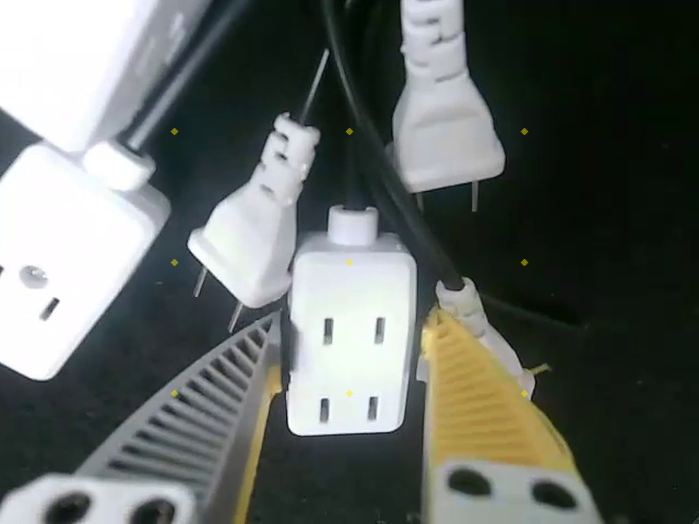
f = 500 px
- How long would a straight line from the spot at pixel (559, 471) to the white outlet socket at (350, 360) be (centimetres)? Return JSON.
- {"value_cm": 5.7}
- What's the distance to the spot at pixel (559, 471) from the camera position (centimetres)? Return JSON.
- {"value_cm": 7.5}
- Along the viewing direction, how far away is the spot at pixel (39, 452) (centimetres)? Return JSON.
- {"value_cm": 15.7}
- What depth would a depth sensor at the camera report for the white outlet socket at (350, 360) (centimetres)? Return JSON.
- {"value_cm": 12.3}
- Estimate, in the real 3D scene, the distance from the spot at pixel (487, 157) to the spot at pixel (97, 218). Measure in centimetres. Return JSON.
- {"value_cm": 8.3}
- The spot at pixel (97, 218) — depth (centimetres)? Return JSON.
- {"value_cm": 10.7}
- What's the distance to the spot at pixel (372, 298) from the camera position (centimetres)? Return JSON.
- {"value_cm": 11.7}
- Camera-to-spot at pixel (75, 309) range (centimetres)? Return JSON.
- {"value_cm": 11.6}
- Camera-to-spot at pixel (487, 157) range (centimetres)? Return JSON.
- {"value_cm": 10.2}
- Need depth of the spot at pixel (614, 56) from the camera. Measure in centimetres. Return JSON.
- {"value_cm": 11.0}
